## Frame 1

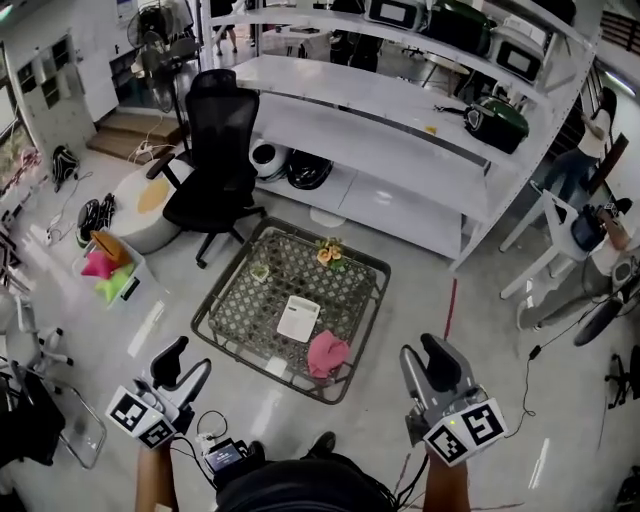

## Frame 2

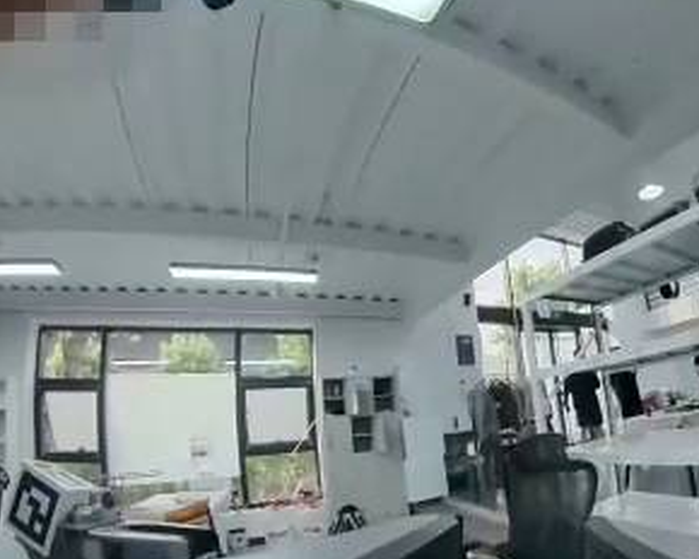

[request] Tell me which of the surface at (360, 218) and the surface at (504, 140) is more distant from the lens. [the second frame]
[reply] The surface at (360, 218).
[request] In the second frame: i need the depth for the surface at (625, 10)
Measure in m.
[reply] 1.14 m.
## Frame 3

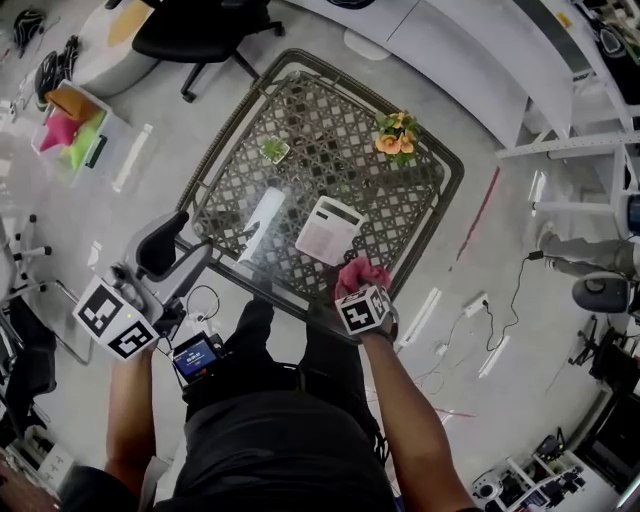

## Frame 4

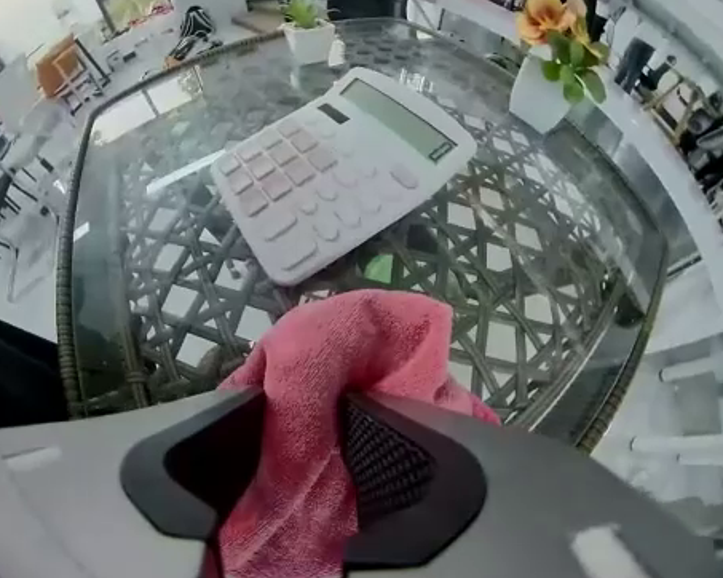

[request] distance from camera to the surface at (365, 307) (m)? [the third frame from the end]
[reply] 4.84 m.
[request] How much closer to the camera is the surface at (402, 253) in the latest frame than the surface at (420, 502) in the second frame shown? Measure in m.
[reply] 3.67 m.
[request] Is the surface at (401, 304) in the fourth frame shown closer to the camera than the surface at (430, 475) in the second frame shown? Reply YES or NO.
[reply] YES.
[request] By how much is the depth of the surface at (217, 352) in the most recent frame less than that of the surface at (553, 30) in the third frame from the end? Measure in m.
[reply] 1.23 m.
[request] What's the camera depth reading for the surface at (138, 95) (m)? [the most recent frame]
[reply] 0.19 m.
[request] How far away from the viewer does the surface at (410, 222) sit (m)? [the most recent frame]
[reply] 0.17 m.
